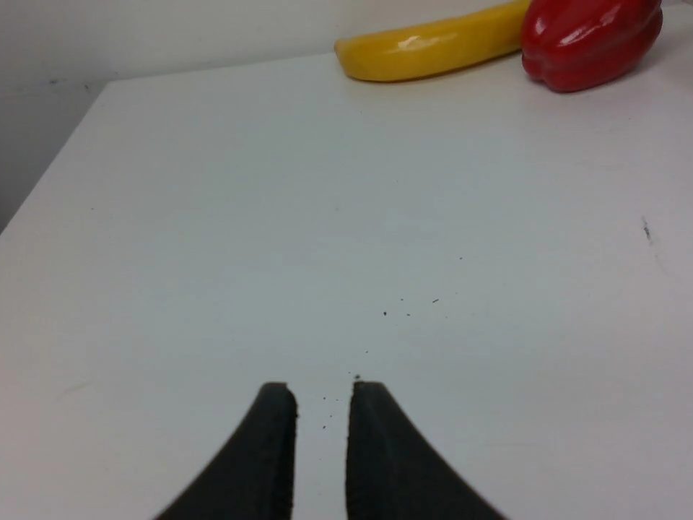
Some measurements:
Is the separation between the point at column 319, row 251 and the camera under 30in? Yes
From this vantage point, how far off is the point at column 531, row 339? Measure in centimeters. 29.5
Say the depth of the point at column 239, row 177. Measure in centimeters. 42.5
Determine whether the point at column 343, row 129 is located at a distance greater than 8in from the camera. Yes
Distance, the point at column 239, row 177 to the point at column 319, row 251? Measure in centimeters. 10.0
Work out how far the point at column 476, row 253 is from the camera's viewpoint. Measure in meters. 0.341
